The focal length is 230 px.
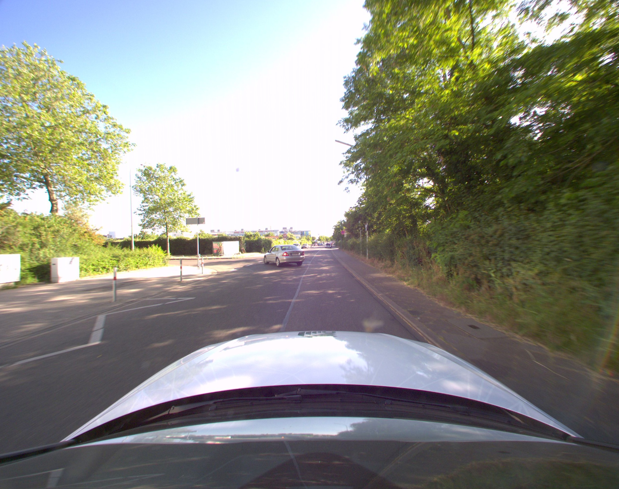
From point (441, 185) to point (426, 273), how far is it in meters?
4.64

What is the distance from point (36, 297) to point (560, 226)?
12.8 m

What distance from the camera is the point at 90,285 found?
29.3 feet

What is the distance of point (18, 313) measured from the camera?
17.8 ft

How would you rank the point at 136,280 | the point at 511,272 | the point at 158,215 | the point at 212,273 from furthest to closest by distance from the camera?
the point at 158,215
the point at 212,273
the point at 136,280
the point at 511,272

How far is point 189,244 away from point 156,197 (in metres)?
8.65

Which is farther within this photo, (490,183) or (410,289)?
(490,183)

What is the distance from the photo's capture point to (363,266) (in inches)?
509

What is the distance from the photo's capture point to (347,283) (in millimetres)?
8310

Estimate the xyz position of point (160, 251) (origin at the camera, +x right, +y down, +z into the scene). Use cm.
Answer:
(-1190, 64, 1796)

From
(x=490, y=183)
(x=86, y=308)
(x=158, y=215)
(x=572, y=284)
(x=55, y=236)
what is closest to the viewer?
(x=572, y=284)

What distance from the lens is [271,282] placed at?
28.5 feet

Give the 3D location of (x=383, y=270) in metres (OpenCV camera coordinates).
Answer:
(3.33, 1.29, 11.00)

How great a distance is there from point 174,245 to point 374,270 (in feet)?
114

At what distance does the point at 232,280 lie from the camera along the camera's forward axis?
9.70m

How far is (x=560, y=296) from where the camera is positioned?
3304 mm

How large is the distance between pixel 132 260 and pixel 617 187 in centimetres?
1939

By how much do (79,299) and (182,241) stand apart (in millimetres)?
31791

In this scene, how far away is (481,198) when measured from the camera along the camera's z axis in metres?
6.52

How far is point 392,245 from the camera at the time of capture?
11.7 meters

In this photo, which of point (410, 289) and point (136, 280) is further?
point (136, 280)

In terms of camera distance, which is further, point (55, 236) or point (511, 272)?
point (55, 236)

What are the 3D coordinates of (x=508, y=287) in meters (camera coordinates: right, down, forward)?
(3.68, 0.82, 4.39)
